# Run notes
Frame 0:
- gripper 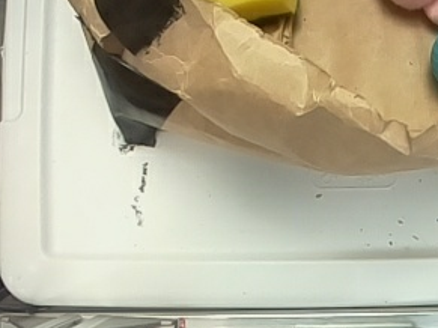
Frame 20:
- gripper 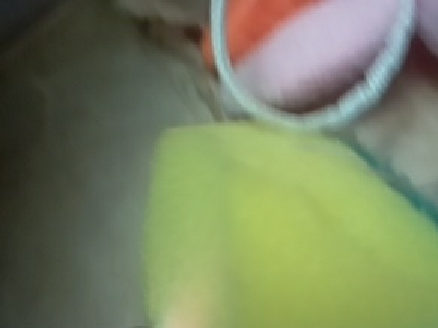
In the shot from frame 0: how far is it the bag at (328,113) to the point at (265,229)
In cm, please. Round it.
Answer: Looks like 13 cm.
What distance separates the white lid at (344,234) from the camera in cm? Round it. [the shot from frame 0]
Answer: 26 cm.
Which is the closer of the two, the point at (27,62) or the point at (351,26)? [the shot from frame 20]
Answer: The point at (351,26) is closer to the camera.
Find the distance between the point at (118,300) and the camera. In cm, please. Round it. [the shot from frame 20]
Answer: Approximately 7 cm.
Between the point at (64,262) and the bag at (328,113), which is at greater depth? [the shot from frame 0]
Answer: The point at (64,262), I'd say.
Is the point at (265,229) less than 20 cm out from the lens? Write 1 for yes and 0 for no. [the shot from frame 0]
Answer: 0
